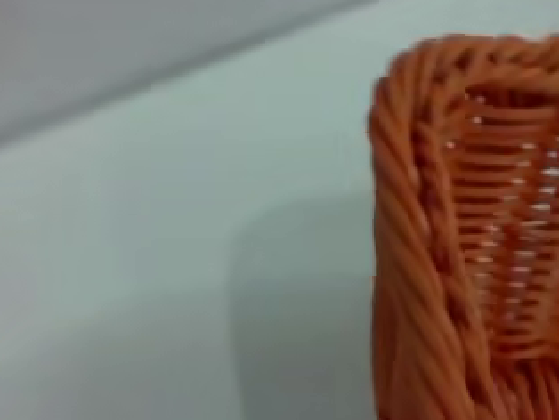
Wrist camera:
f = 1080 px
The spot at pixel [518, 355] lies at roughly 0.453 metres from the camera.
Going straight from the spot at pixel [86, 417] to the spot at pixel [6, 347] covers 0.046 metres.
The direct distance between the spot at pixel [501, 25] and the spot at pixel [36, 235] works out to 0.269 metres.
Looking at the spot at pixel [68, 185] and the spot at pixel [501, 25], what sits nearer the lens is the spot at pixel [68, 185].
The spot at pixel [289, 395] appears at a camera distance of 0.433 metres.
The spot at pixel [36, 235] has a depth from the camera of 0.468 metres.
